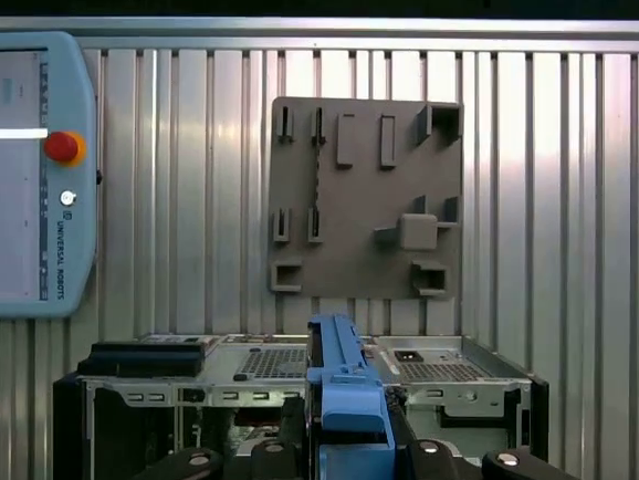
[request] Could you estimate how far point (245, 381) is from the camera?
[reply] 0.321 m.
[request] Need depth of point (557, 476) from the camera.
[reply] 0.100 m.
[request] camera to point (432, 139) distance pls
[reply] 0.478 m.
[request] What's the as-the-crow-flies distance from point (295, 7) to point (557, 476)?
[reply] 1.420 m.
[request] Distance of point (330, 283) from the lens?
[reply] 0.477 m.
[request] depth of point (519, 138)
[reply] 0.489 m.
